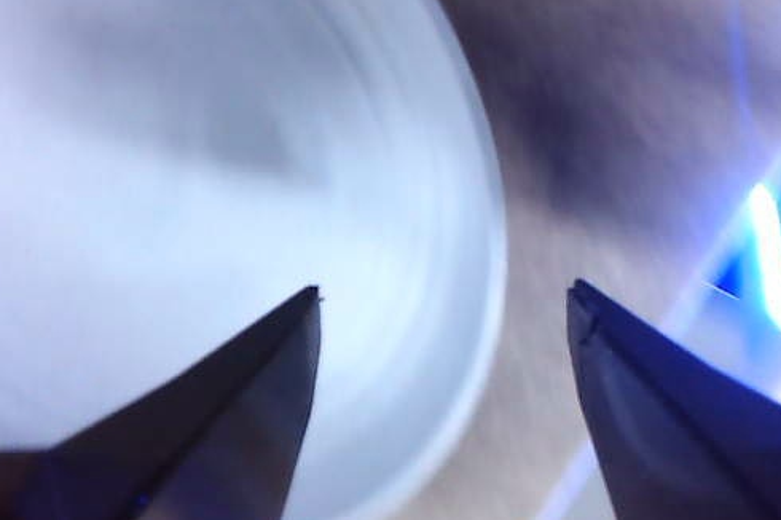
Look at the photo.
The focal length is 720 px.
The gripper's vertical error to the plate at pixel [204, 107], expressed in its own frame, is 0.9 inches up.
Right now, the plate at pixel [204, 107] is 3.2 inches from the gripper tips.
